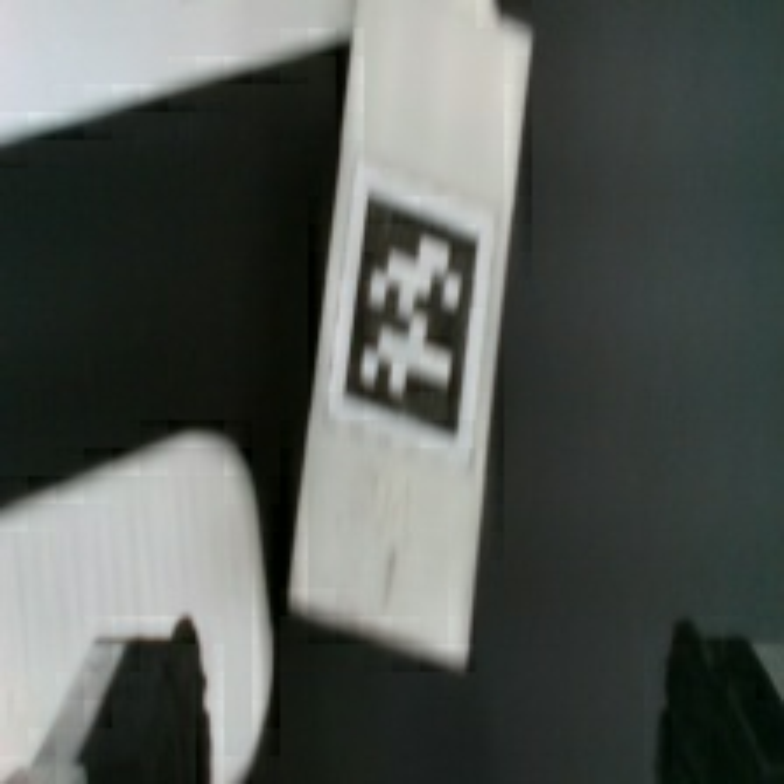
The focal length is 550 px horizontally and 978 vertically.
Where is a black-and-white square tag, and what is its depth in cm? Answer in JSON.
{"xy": [411, 306], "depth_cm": 9.4}
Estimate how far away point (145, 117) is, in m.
0.121
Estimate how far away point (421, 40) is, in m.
0.097
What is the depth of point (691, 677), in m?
0.078
